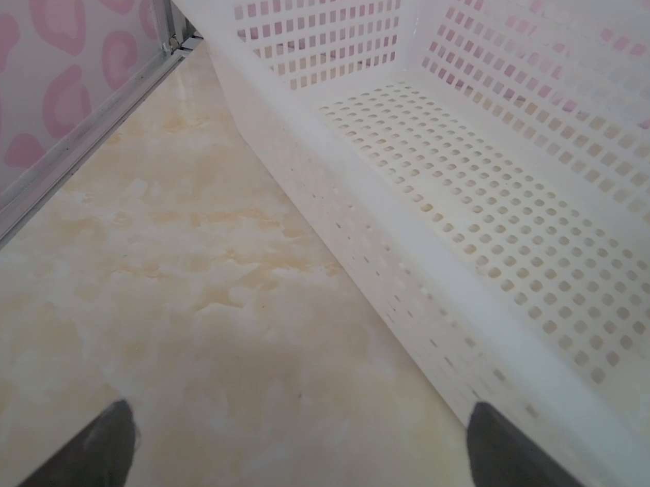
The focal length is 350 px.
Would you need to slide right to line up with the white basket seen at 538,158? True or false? true
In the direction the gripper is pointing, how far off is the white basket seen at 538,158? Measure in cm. The white basket seen at 538,158: 20.3 centimetres.
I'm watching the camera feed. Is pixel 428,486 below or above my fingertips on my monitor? In the photo, pixel 428,486 is below the fingertips.
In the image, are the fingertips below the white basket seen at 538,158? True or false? True.
